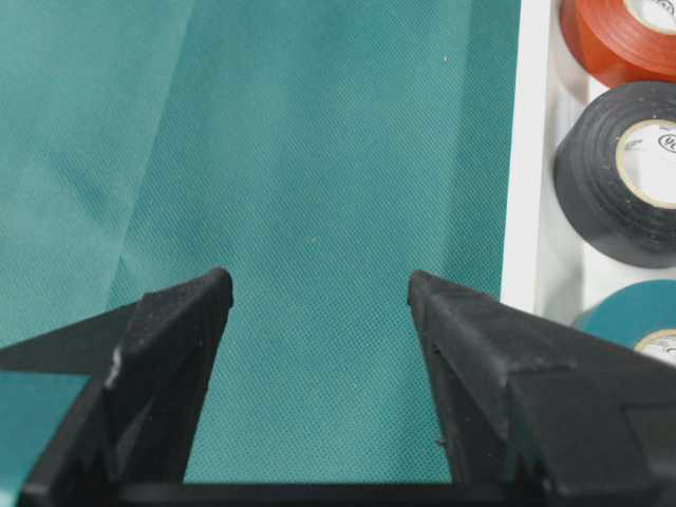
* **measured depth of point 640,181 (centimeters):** 27.0
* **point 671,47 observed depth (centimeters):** 26.9
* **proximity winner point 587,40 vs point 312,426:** point 312,426
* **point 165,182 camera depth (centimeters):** 26.1
